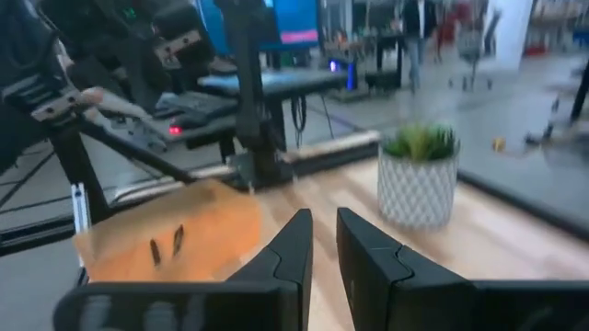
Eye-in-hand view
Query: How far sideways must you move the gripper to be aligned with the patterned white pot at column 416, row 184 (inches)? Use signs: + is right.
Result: 7.1
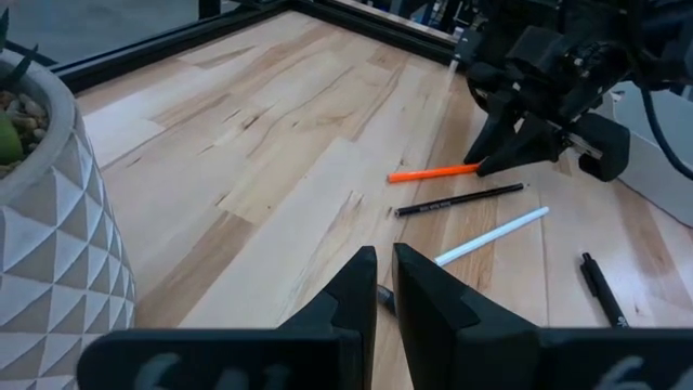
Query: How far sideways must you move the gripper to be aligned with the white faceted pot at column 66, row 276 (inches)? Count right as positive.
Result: -4.1
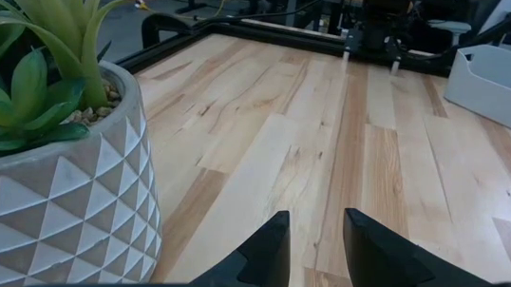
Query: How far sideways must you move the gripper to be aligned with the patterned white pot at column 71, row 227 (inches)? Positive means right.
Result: -4.1
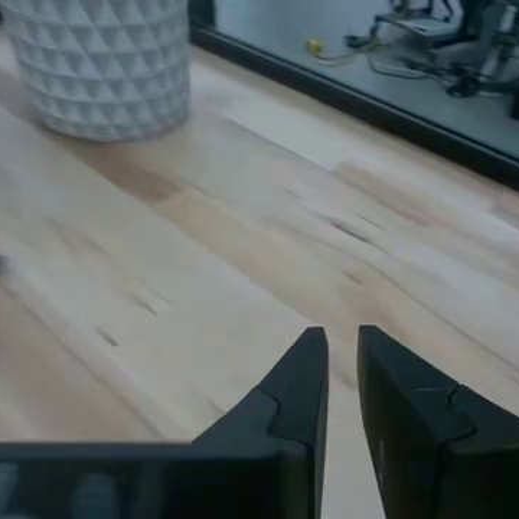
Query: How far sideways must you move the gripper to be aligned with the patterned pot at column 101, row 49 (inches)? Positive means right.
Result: -5.7
